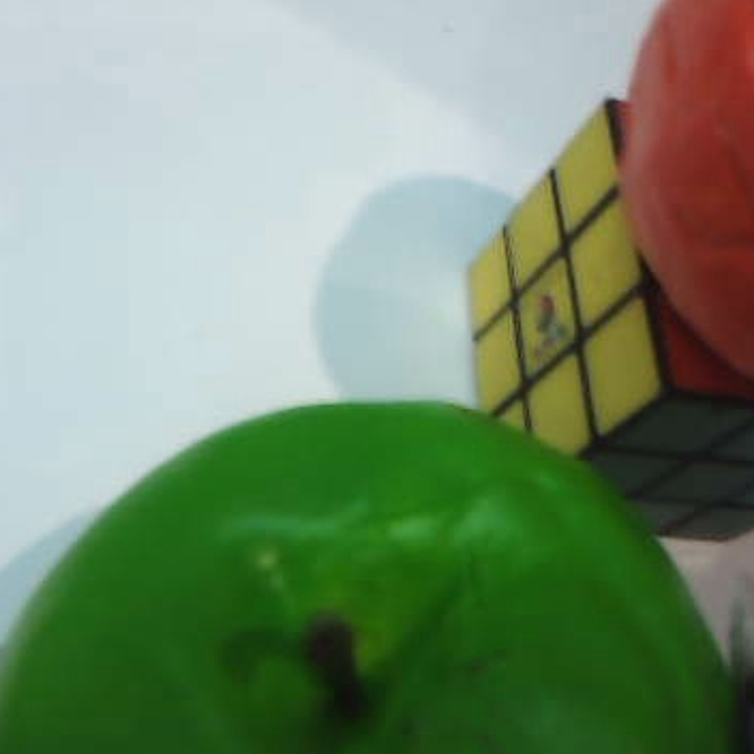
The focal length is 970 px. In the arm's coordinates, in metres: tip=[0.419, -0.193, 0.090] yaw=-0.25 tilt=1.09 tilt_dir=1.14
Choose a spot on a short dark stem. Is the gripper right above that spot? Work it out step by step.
Short dark stem: at (330, 645)
Where the gripper would land: (360, 715)
Offset right in the image: about -0.006 m
Offset up in the image: about 0.004 m
Image right, in the arm's axes = (cos(yaw), sin(yaw)) = (cos(-0.25), sin(-0.25)) = (0.969, -0.247)
Image up, in the arm's axes = (-sin(yaw), cos(yaw)) = (0.247, 0.969)
Move = offset right * image right + offset up * image up = -0.006 * (0.969, -0.247) + 0.004 * (0.247, 0.969) = (-0.005, 0.005) m
Goal = tip + move = (0.419, -0.193) + (-0.005, 0.005) = (0.414, -0.188) m
Length of the move = sqrt((-0.005)^2 + 0.005^2) = 0.007 m
Lined up (within 0.02 m)? 0.007 < 0.02, so yes
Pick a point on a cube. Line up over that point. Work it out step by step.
Cube: at (592, 365)
Where the gripper would land: (360, 715)
Offset right in the image: about 0.037 m
Offset up in the image: about 0.057 m
Image right, in the arm's axes = (cos(yaw), sin(yaw)) = (cos(-0.25), sin(-0.25)) = (0.969, -0.247)
Image up, in the arm's axes = (-sin(yaw), cos(yaw)) = (0.247, 0.969)
Move = offset right * image right + offset up * image up = 0.037 * (0.969, -0.247) + 0.057 * (0.247, 0.969) = (0.050, 0.046) m
Goal = tip + move = (0.419, -0.193) + (0.050, 0.046) = (0.469, -0.147) m
Length of the move = sqrt(0.050^2 + 0.046^2) = 0.068 m
Lined up to begin with (within 0.02 m)? 0.068 >= 0.02, so no
